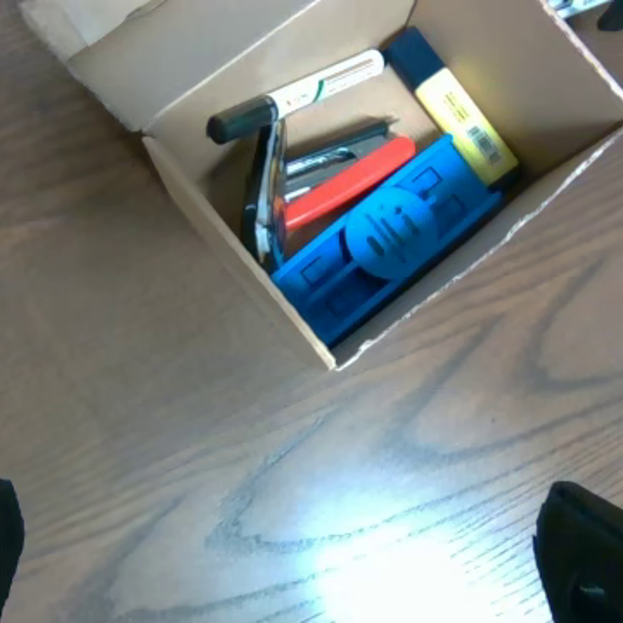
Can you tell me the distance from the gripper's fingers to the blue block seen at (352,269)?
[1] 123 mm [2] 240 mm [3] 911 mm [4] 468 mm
2

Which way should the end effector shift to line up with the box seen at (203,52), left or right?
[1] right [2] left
2

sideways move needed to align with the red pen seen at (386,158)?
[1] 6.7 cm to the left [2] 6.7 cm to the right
2

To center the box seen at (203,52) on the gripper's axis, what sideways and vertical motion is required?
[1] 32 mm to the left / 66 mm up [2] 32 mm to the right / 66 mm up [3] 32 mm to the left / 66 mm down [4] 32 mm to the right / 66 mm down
1

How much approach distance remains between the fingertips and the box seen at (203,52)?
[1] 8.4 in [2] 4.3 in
1

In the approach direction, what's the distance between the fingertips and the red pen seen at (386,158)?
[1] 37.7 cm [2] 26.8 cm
2

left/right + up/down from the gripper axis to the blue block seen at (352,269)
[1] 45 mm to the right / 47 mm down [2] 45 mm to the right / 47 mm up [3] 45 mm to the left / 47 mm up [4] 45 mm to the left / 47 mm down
1

